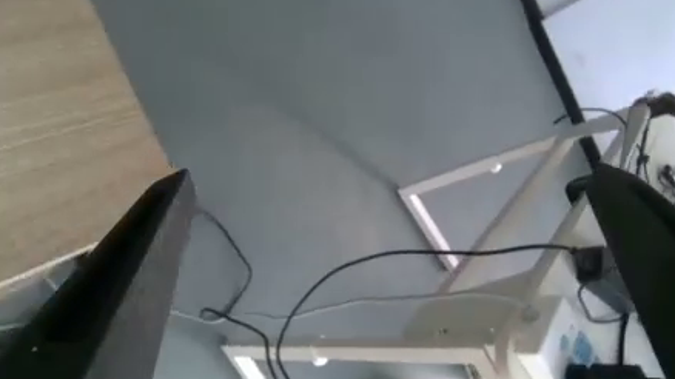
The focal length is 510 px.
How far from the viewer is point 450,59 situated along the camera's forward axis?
2062 millimetres

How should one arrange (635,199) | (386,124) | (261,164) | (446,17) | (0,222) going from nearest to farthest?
(635,199) < (0,222) < (261,164) < (386,124) < (446,17)

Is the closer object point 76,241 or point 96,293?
point 96,293

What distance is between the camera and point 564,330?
0.580m

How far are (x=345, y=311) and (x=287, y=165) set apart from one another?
451 mm

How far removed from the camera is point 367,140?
165.6cm

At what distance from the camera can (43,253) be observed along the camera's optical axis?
0.322 meters

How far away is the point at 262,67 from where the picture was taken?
1.486 m

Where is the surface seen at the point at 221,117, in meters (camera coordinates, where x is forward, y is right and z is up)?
(1.354, -0.308, 0.191)

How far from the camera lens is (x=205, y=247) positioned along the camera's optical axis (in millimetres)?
1229

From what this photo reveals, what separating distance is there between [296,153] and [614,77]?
2007mm

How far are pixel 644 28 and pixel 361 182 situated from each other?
1840 millimetres

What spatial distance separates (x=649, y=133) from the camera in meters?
0.733

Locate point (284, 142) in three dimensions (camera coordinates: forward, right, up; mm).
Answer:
(1455, -151, 135)

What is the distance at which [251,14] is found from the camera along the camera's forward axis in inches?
59.66

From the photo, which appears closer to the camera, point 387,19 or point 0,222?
point 0,222

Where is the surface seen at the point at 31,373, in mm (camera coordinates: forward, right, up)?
(65, -40, -24)

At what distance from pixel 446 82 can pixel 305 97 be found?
71.3 cm

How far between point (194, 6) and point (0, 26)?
1.143 meters

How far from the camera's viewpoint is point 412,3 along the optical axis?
6.592ft

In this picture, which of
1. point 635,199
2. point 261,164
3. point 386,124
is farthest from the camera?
point 386,124

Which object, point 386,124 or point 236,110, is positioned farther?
point 386,124

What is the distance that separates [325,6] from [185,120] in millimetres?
698
